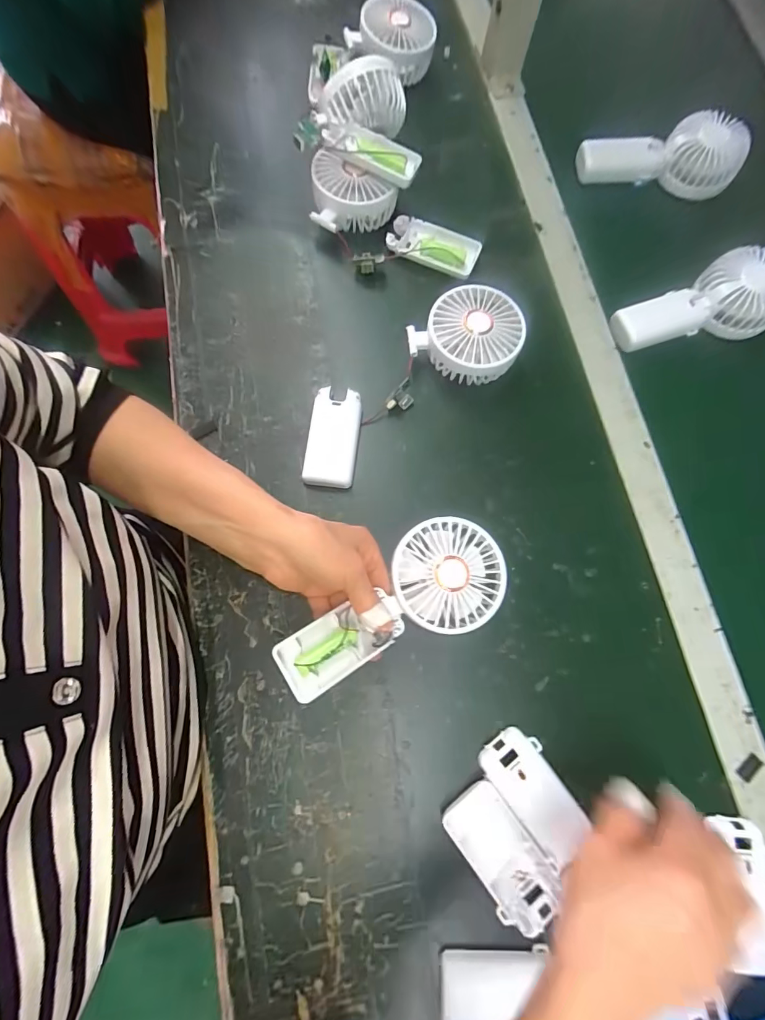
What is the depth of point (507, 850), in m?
0.31
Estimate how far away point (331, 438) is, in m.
0.38
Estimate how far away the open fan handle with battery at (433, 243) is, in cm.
45.6
